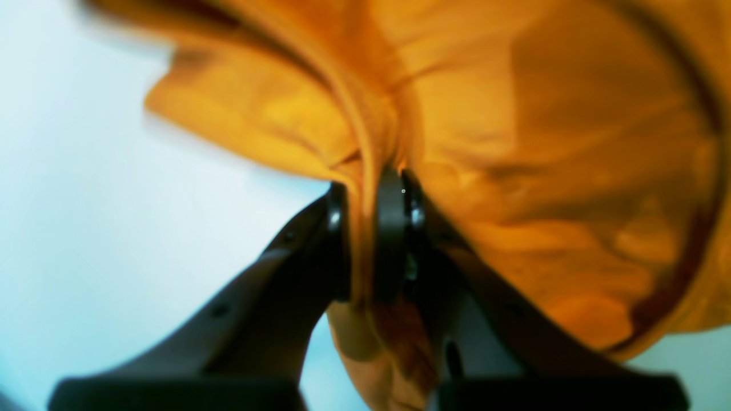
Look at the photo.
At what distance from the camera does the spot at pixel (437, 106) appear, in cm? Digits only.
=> 12.0
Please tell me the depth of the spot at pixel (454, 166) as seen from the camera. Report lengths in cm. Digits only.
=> 12.7
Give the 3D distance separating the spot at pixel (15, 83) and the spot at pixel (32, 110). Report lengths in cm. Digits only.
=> 1.7
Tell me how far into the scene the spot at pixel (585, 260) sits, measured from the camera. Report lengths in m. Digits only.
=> 0.133
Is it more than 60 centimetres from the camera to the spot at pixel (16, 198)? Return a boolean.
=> false
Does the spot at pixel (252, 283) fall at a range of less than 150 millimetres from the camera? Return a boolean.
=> true
